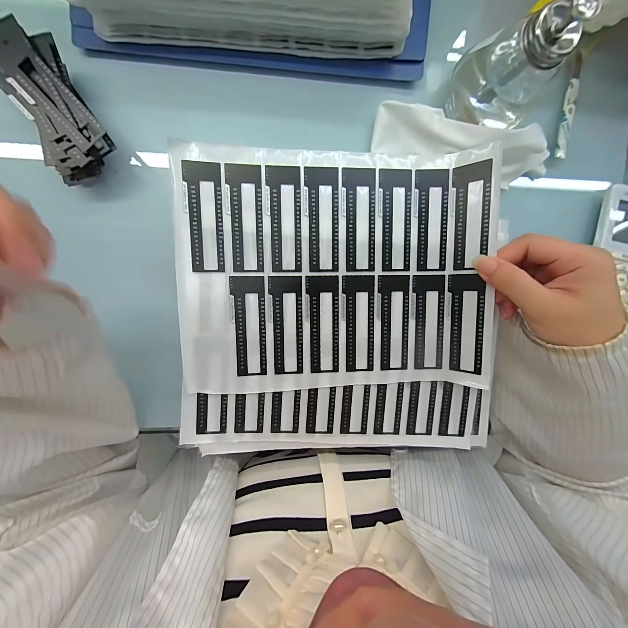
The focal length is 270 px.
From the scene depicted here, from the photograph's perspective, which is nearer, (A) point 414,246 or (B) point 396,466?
(A) point 414,246

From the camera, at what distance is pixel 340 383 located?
9.97 inches

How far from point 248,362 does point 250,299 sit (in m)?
0.056

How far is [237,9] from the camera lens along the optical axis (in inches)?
8.81

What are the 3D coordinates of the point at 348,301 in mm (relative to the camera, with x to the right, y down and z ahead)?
(31, -11, 246)

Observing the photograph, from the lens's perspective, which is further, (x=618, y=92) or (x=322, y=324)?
(x=618, y=92)

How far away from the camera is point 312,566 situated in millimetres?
198

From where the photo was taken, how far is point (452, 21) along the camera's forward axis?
14.81 inches

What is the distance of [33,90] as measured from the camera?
212 millimetres

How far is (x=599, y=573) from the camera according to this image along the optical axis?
19.7 centimetres

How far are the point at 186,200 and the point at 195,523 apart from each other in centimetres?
25.6

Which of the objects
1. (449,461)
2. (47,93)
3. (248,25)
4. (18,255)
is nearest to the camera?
(18,255)

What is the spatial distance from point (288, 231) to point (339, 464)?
0.237 meters

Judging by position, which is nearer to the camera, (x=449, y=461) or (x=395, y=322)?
(x=395, y=322)

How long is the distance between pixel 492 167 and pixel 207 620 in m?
0.370

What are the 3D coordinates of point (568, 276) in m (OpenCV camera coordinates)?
(0.184, -0.027, 0.198)

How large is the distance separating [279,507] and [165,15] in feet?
1.414

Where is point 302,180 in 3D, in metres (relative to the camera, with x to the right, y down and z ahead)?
(-0.010, -0.113, 0.232)

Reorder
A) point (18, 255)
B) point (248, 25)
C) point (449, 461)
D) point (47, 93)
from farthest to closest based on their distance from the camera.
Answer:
point (449, 461) > point (248, 25) > point (47, 93) > point (18, 255)

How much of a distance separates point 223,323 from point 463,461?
28.4 cm

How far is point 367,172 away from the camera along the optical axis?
0.236 m

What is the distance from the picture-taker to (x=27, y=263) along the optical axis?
119mm

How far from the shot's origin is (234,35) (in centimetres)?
24.7
